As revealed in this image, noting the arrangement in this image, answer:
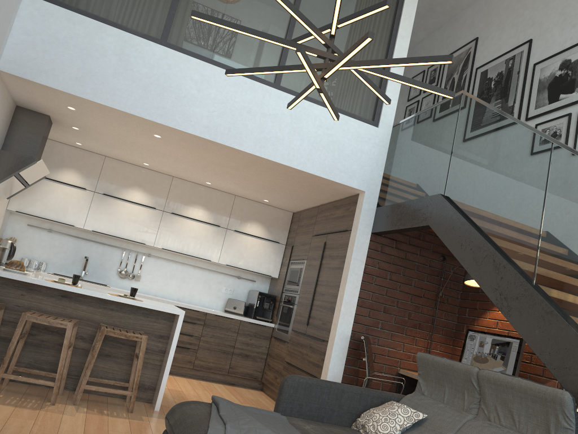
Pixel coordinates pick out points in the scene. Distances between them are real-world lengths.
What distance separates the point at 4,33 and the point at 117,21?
1.74 metres

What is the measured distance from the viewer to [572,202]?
2961 millimetres

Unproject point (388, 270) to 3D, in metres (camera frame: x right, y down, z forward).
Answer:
(1.01, 0.55, 5.12)

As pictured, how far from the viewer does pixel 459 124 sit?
4253 millimetres

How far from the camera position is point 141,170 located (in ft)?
21.0

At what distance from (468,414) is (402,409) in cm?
41

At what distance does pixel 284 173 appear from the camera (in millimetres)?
5161

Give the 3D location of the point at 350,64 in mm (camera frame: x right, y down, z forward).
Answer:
(256, -637, 2089)

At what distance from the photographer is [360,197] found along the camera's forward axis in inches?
204

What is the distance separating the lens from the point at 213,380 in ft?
20.5

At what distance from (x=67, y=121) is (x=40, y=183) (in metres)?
1.27

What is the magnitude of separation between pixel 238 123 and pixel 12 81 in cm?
195

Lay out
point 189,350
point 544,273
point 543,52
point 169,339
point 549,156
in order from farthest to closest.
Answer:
point 189,350 > point 543,52 > point 169,339 > point 549,156 > point 544,273

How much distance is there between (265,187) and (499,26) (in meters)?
3.44

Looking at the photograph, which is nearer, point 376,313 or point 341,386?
point 341,386

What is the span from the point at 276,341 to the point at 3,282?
3.25m

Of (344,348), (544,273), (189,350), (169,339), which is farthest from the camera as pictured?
(189,350)

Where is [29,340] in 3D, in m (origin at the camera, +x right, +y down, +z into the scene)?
(-2.15, 1.02, 4.14)

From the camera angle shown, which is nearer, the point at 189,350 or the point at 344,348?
the point at 344,348

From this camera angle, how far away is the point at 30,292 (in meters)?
4.18

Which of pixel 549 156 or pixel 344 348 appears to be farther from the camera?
pixel 344 348

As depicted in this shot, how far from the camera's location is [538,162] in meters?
3.30

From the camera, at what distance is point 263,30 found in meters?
4.94
